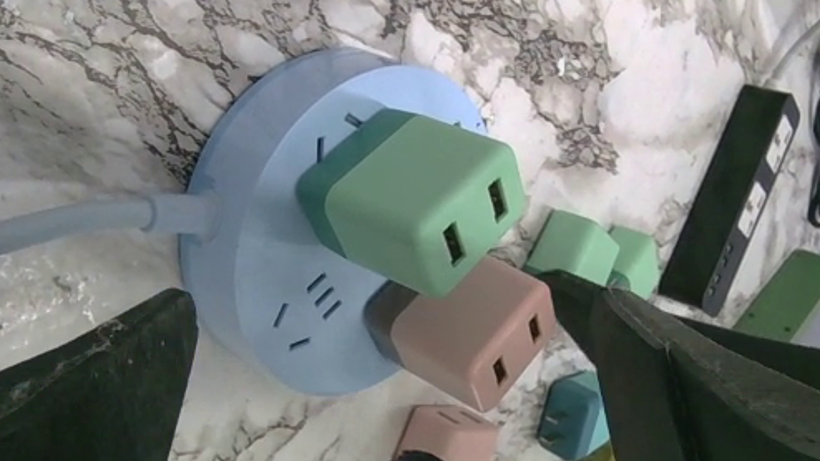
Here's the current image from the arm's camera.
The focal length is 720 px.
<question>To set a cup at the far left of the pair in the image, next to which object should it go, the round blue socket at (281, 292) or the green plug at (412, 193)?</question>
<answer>The round blue socket</answer>
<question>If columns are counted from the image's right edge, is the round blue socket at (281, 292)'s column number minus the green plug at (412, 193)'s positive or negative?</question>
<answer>Positive</answer>
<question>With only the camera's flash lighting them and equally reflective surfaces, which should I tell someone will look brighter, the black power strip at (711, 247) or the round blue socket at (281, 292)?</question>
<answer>The round blue socket</answer>
